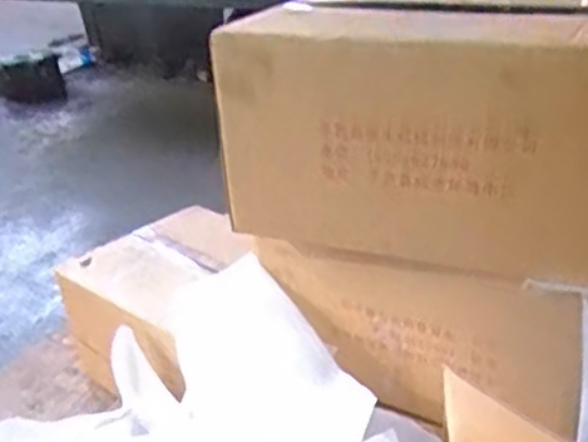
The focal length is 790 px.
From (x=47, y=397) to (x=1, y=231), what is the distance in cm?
92.4

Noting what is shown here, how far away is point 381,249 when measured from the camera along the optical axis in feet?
2.524

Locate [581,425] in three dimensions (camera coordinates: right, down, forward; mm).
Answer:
(246, 174, 668)

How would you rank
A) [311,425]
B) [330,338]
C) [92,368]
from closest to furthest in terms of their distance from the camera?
[311,425] → [330,338] → [92,368]

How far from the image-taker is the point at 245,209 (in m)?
0.811

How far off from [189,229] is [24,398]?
0.383 metres

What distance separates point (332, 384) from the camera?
806 millimetres

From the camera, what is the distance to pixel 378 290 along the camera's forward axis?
82.4cm

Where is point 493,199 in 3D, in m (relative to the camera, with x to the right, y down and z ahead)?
(0.172, -0.019, 0.681)

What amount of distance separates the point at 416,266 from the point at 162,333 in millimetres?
426

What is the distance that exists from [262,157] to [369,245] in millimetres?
134

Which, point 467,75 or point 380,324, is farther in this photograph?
point 380,324

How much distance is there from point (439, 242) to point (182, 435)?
1.339 feet

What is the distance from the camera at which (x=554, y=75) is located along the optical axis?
0.612 meters

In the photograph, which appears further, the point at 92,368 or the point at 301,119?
the point at 92,368

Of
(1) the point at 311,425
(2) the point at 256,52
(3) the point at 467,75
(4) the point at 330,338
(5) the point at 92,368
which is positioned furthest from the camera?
(5) the point at 92,368

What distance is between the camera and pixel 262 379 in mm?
856

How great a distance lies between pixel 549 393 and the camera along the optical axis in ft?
2.446

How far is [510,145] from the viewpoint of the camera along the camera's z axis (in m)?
0.650

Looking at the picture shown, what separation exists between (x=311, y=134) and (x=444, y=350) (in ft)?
0.853

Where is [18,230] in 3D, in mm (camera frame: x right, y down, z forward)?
(-725, 25, 2107)

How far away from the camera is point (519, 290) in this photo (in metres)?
0.708

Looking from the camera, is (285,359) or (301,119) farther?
(285,359)
